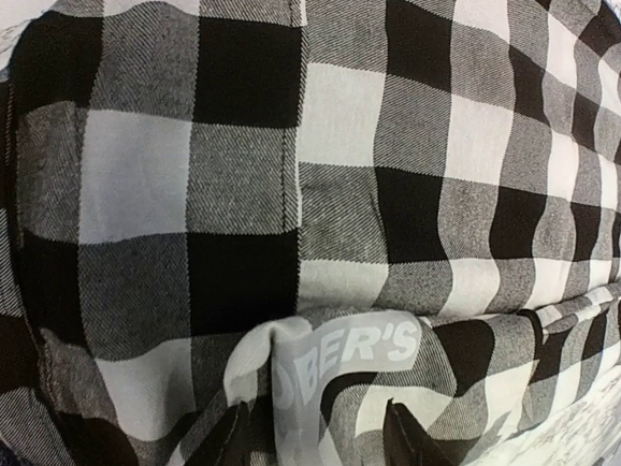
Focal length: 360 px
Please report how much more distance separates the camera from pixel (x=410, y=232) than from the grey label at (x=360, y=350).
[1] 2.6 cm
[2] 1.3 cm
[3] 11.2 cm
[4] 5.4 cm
1
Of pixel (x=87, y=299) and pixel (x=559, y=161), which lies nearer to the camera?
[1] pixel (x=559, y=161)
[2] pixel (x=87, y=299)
2
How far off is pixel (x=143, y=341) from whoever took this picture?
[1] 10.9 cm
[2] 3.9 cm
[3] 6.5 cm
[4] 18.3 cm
1
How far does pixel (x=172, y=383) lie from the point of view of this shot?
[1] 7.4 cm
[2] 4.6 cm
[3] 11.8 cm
3
